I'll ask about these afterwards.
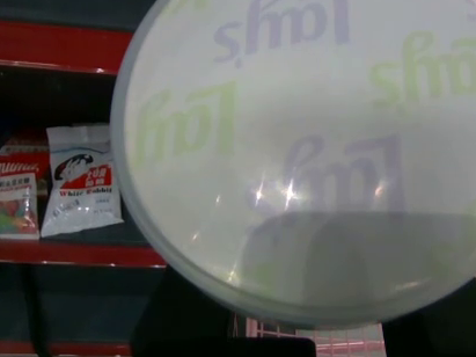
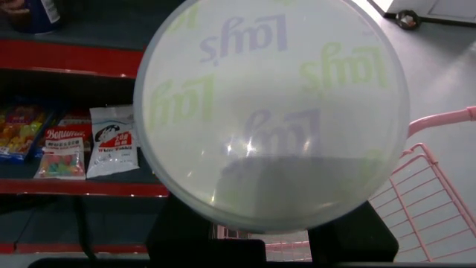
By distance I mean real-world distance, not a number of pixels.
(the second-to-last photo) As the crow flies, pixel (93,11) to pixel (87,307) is 84.1 cm.
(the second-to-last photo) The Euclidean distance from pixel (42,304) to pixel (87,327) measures 13.7 cm.
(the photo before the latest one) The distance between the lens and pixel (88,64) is 37.3 cm.
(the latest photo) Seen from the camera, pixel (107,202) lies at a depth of 101.8 cm.
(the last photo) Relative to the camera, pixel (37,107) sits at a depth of 75.4 cm.
